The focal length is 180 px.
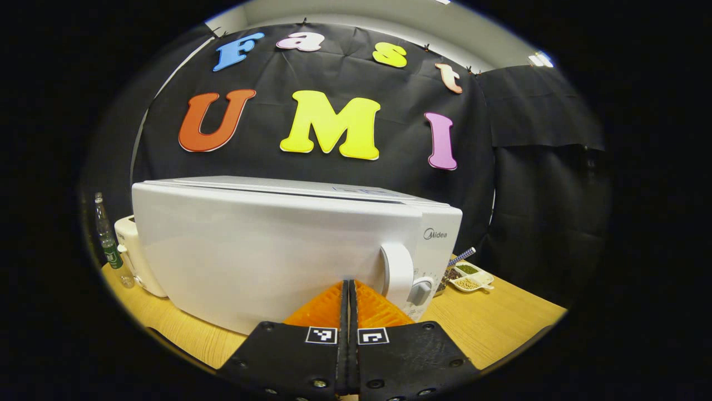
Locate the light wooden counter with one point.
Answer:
(500, 318)

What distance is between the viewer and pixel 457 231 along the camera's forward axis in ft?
0.535

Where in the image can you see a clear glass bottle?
(108,242)

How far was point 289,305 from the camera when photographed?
0.129m

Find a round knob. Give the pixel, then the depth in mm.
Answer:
(420, 291), 160 mm

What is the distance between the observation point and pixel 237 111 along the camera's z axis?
45.2 centimetres

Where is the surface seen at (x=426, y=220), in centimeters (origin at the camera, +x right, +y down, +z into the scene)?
(6.7, 1.8, 14.9)

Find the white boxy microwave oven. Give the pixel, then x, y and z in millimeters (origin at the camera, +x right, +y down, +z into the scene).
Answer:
(290, 250), at (-46, 40, 121)

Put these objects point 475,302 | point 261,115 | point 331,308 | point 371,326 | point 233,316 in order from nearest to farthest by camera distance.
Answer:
point 371,326, point 331,308, point 233,316, point 475,302, point 261,115

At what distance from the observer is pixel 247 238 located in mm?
113

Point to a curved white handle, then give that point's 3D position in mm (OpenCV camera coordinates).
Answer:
(399, 272), at (34, 56, 117)

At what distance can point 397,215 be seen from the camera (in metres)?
0.134

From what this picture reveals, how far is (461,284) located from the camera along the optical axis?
1.088 feet

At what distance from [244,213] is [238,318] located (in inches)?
5.63

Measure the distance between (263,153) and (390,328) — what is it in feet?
1.953

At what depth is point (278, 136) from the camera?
0.514 meters

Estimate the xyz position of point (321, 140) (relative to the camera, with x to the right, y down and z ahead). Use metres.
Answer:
(-0.102, -0.239, 0.553)

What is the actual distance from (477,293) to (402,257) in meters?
0.379

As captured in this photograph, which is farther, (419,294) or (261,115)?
(261,115)

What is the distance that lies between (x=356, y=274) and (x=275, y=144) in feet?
1.768

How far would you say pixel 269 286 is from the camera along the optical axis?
0.122 meters

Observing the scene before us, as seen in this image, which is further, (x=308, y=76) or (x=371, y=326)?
(x=308, y=76)
